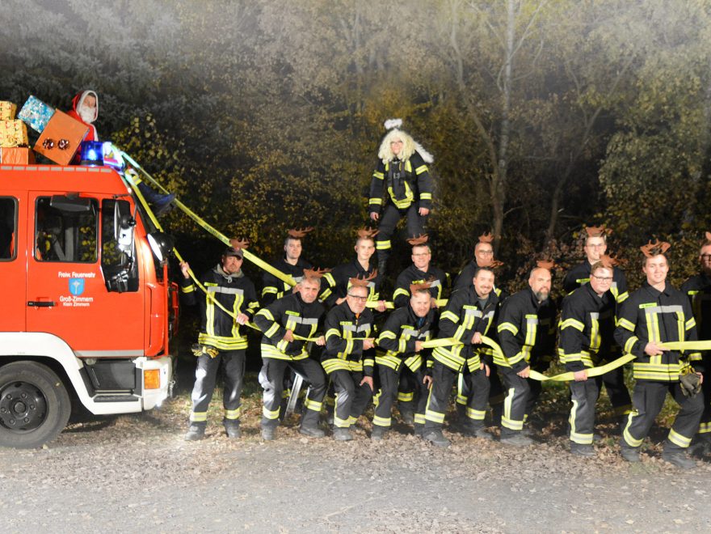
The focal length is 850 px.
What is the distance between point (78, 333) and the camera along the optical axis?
294 inches

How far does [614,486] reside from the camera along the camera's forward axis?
6556mm

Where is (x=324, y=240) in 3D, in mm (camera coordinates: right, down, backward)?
(-591, -499, -16216)

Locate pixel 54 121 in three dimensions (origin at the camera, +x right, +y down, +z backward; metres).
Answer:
(-2.76, -1.33, -7.83)

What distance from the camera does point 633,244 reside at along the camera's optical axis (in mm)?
17715

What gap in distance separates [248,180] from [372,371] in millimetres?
8502

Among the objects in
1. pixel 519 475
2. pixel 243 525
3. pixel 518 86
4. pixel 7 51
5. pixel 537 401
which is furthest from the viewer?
pixel 518 86

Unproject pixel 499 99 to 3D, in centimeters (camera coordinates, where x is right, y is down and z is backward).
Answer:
(337, -392, -1997)

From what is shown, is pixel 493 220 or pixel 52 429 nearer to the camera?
pixel 52 429

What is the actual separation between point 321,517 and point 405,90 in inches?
579

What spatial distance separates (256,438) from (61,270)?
92.4 inches

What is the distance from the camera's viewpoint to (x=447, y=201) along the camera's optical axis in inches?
718

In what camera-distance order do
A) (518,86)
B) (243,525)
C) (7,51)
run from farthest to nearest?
1. (518,86)
2. (7,51)
3. (243,525)

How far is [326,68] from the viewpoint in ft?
67.2

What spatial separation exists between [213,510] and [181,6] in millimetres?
17785

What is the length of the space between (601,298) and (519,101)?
1379 centimetres

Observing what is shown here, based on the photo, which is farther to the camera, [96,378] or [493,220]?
[493,220]

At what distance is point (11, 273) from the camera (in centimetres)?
734

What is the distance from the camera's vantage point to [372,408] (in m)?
9.18

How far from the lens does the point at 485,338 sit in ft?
25.7

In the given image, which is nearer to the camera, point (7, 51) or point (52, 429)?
point (52, 429)

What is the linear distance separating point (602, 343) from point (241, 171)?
32.9 ft

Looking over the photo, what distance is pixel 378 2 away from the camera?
72.0 ft
